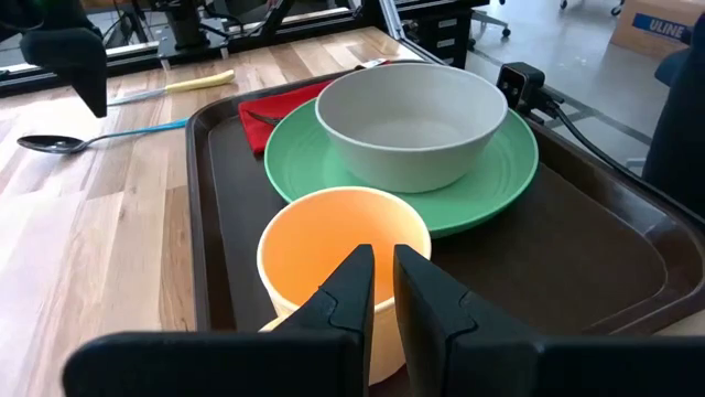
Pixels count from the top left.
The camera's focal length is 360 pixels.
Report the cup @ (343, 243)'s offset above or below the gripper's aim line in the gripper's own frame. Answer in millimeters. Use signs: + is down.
47
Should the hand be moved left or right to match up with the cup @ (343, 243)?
left
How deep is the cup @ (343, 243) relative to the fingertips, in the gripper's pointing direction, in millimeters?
108
